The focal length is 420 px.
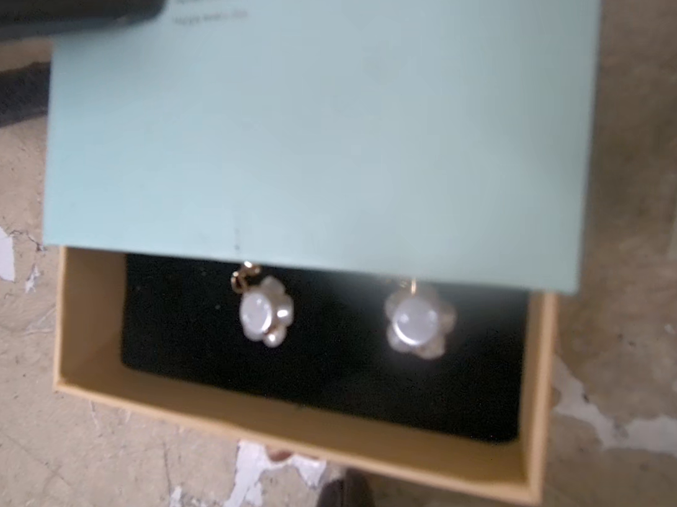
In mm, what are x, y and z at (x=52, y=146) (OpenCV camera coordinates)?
(-55, -19, 82)

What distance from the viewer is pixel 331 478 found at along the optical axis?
0.099 meters

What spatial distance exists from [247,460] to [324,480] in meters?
0.021

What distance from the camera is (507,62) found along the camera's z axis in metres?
0.056

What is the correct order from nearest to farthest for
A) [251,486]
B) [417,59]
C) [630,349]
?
[417,59] < [630,349] < [251,486]

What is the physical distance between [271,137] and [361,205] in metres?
0.018

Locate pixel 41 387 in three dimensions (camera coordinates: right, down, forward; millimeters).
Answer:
(-93, 39, 129)

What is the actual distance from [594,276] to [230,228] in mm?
70

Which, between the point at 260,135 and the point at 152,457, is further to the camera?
the point at 152,457

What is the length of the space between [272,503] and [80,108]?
93 millimetres

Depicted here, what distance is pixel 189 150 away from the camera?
0.237 ft

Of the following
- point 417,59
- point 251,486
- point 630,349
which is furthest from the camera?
point 251,486

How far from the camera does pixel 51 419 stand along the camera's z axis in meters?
0.128

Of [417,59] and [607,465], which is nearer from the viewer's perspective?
[417,59]

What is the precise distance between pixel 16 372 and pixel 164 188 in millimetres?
105

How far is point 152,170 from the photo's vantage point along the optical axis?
0.244 ft

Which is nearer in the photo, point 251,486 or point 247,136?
point 247,136

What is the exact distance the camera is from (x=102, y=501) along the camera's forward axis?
4.75 inches

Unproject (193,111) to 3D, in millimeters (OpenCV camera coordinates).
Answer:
(-25, -22, 72)

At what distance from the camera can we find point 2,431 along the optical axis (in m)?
0.134

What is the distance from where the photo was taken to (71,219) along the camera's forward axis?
80 millimetres

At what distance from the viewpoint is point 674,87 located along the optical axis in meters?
0.080

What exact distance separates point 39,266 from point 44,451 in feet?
0.177
